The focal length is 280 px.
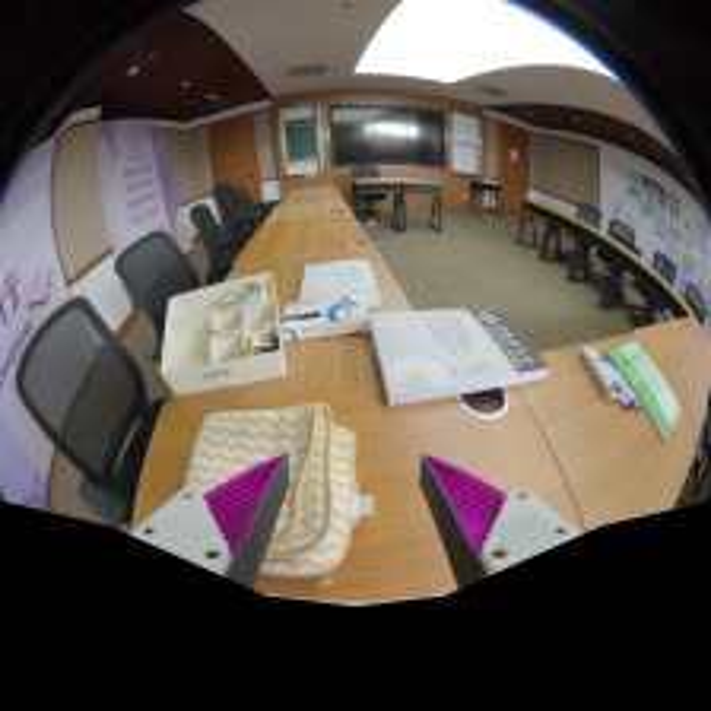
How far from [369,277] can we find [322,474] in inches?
21.10

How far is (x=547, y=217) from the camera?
260.2cm

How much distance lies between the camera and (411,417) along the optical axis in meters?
0.367

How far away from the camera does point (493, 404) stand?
1.216 ft

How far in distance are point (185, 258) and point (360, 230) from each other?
35.76 inches

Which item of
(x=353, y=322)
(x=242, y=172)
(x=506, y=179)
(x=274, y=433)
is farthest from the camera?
(x=506, y=179)

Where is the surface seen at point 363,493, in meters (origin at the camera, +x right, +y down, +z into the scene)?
(0.008, 0.156, 0.285)

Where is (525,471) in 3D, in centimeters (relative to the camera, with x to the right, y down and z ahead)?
(21.6, 14.9, 28.2)

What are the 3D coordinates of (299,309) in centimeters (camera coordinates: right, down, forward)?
(-11.0, -8.9, 53.4)

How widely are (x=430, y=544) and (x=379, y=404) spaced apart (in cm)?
20.6

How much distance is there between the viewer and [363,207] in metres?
4.175

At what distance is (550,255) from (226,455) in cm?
447.0

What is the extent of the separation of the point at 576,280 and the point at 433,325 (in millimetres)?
3414

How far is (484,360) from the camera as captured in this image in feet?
1.340

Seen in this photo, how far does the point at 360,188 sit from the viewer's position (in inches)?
125.26

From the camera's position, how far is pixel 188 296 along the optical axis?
0.449 m

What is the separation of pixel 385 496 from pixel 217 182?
5803 millimetres

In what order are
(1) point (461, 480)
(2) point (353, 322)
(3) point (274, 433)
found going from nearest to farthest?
(1) point (461, 480) → (3) point (274, 433) → (2) point (353, 322)

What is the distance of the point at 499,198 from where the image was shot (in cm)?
499.0

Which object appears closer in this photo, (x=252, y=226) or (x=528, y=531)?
(x=528, y=531)

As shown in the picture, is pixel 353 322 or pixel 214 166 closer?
pixel 353 322

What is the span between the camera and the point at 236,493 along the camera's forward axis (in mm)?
102

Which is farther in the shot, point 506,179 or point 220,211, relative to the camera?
point 506,179
